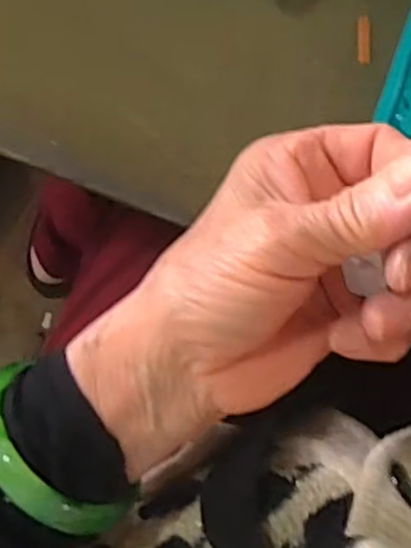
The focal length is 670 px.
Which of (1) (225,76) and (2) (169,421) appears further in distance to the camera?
(1) (225,76)

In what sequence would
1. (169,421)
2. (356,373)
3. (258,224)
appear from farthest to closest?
1. (356,373)
2. (169,421)
3. (258,224)

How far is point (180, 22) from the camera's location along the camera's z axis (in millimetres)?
295

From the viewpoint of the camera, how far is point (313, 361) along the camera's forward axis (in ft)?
0.775

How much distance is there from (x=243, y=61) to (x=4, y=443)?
0.607ft

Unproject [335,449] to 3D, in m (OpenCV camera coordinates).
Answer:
(0.061, 0.080, 0.333)

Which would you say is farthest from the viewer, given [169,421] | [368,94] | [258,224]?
[368,94]

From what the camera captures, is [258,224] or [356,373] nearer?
[258,224]

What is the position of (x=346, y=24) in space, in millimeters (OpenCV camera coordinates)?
(65, -115, 291)

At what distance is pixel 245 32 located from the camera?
0.958 ft

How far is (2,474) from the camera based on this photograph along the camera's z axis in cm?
25.2

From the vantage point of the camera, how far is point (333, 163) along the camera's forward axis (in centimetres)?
22.7

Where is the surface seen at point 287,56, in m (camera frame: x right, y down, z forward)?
(0.038, -0.100, 0.292)

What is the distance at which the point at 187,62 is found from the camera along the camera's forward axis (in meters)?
0.295

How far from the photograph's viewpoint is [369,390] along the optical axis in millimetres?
420

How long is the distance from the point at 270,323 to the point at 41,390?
9.1cm

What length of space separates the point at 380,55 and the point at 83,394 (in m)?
0.193

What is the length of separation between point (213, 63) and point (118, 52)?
45 mm

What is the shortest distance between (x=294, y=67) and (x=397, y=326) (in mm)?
138

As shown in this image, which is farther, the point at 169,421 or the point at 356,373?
the point at 356,373

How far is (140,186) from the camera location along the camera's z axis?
0.300 metres

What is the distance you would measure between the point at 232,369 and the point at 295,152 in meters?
0.075

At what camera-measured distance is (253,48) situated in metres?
0.293
